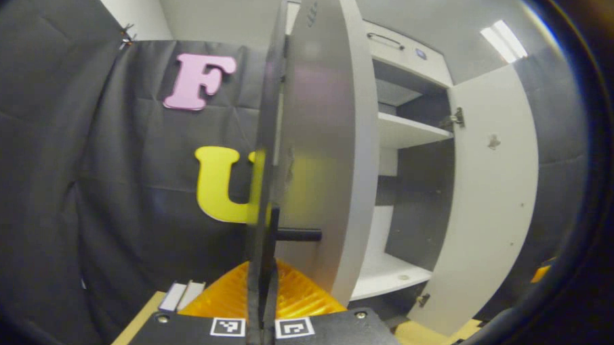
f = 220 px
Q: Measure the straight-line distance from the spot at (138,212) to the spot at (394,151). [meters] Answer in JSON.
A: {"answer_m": 0.728}
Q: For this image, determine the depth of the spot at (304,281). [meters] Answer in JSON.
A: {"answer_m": 0.117}
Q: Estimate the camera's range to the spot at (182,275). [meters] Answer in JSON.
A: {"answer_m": 0.522}
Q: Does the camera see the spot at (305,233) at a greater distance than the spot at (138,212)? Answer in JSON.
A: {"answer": false}
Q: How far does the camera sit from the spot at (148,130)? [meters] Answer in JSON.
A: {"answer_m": 0.545}
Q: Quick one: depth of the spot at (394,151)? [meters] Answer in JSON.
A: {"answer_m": 0.465}
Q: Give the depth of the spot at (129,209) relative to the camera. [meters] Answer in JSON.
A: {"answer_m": 0.486}
